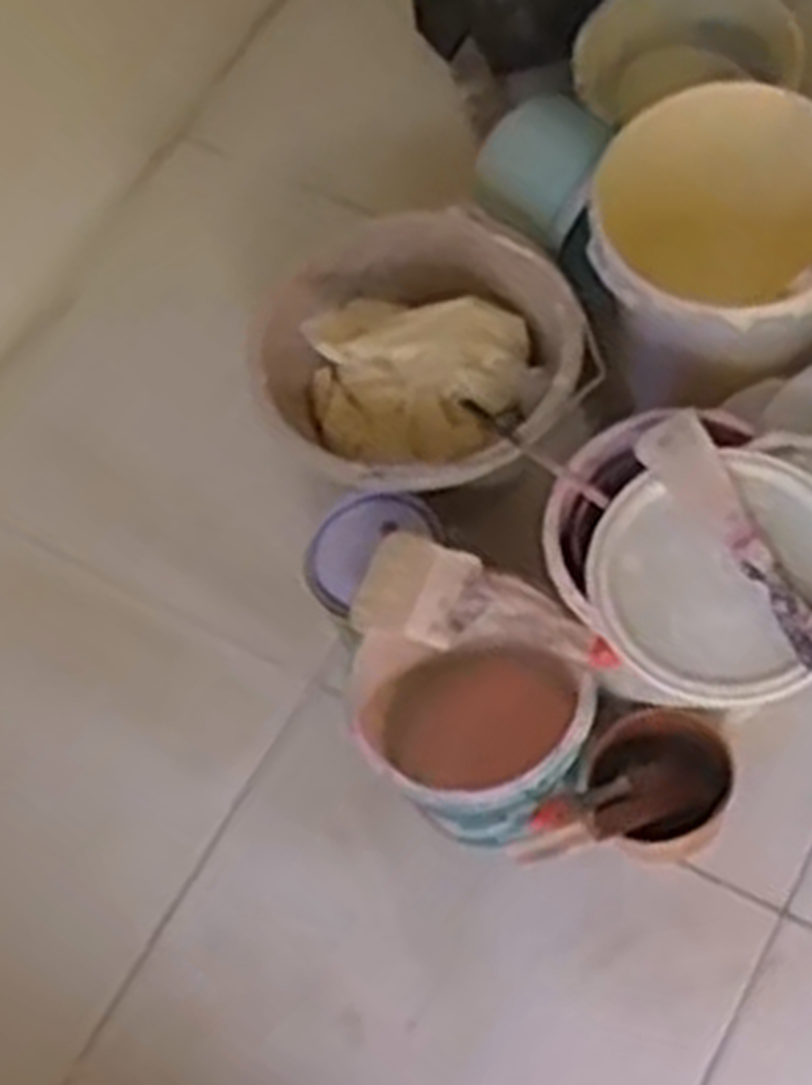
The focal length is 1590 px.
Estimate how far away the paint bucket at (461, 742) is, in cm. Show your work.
Opposite edges: (353, 716), (597, 716)
Physical size ≈ 17.3 cm
Size in the image = 597 − 353 = 244 px
Depth = focal length × physical size ÷ size in the image = 1590 × 17.3 ÷ 244 = 112.7 cm
